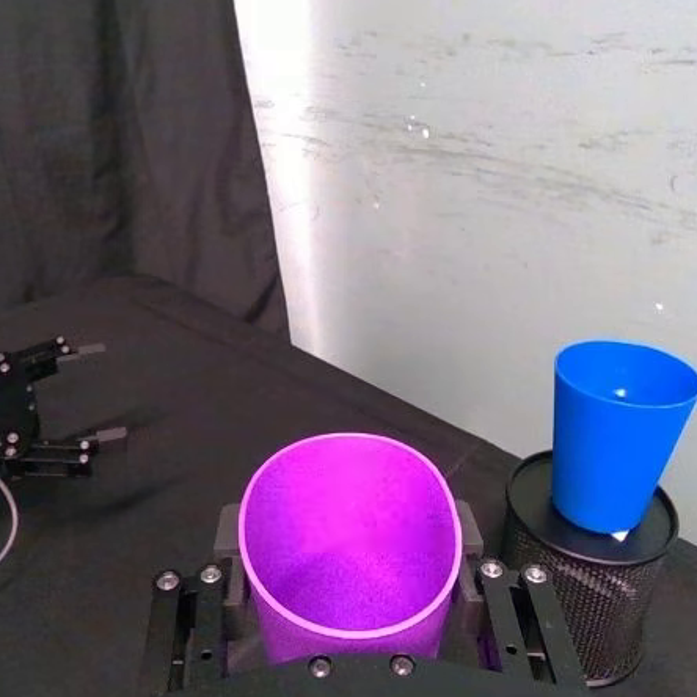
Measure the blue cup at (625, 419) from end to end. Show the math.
Physical span ≈ 9.3 cm
Edge pixels: (620, 530), (630, 344)
Apparent span = √((630 − 620)² + (530 − 344)²) = 186 px
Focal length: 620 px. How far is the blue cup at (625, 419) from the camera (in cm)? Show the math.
Distance from the camera = focal length × physical span ÷ apparent span = 620 × 9.3 ÷ 186 = 31.0 cm
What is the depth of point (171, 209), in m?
0.911
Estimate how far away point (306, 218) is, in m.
1.041
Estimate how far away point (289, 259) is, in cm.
111.5
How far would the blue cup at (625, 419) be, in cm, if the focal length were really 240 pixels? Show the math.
Distance from the camera = focal length × physical span ÷ apparent span = 240 × 9.3 ÷ 186 = 12.0 cm
